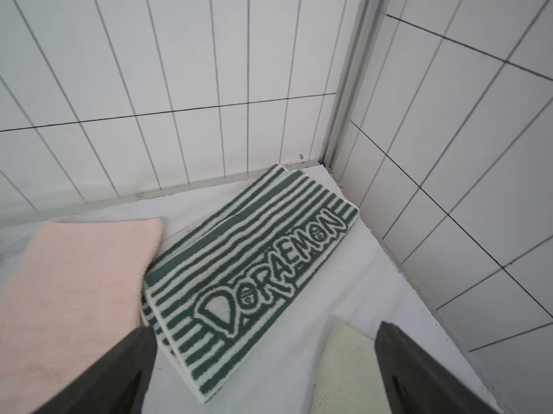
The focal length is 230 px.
Prompt: Give the depth of the point at (166, 259) relative to the camera. [inches] Leave out the unit.
Response: 13.3

Prompt: Give the depth of the point at (131, 50) relative to the camera. [inches] Leave out the unit.
Response: 11.9

Prompt: Give the depth of the point at (363, 27) relative to the camera. [inches] Leave out the unit.
Response: 15.5

